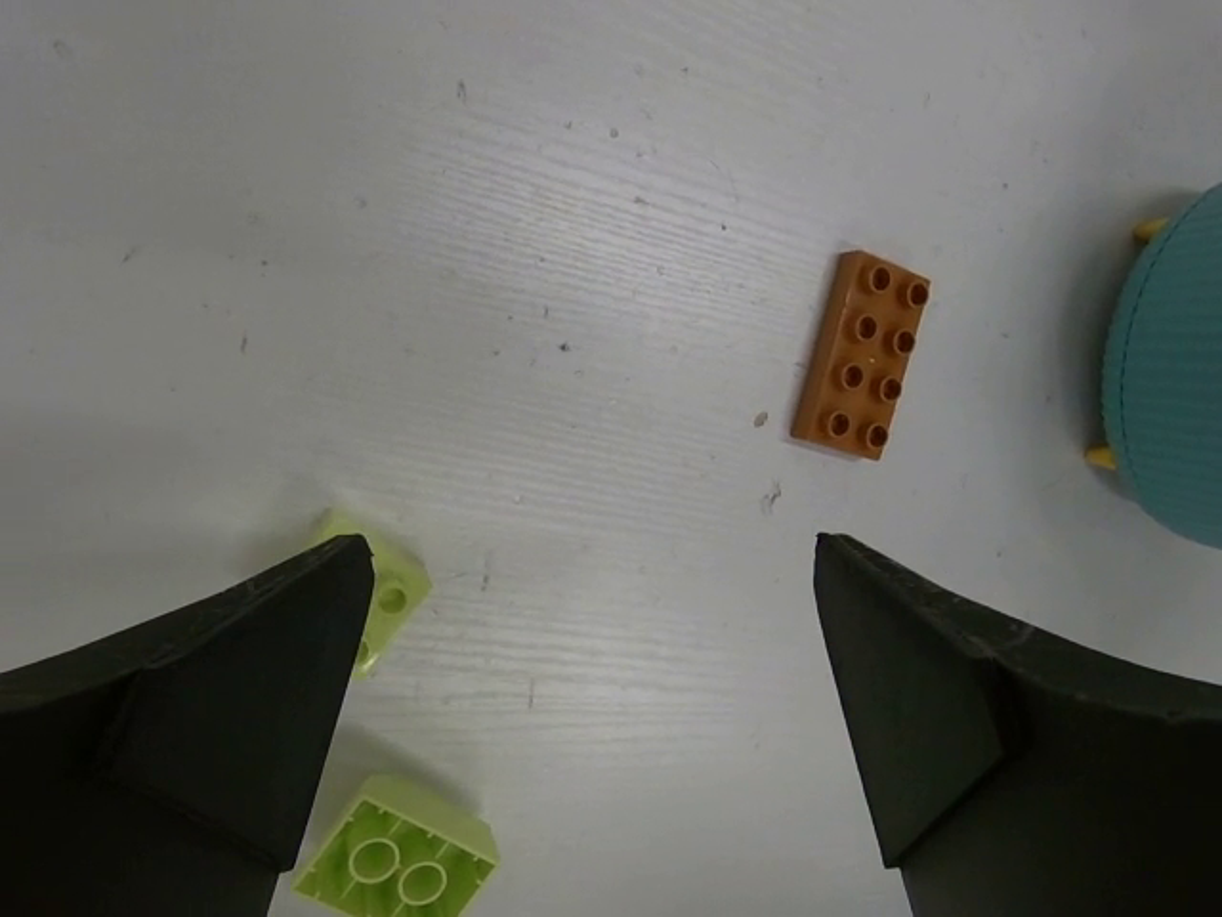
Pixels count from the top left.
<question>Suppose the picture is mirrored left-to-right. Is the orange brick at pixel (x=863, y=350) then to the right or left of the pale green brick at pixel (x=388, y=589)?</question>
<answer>left</answer>
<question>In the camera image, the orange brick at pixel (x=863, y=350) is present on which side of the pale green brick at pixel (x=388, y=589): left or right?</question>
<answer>right</answer>
